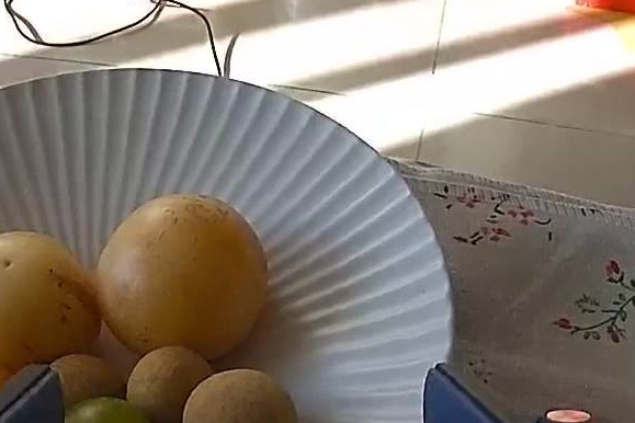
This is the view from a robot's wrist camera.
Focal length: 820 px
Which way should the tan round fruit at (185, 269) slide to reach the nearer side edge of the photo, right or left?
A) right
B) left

B

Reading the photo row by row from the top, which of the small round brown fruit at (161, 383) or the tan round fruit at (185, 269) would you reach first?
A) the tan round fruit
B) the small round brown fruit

A

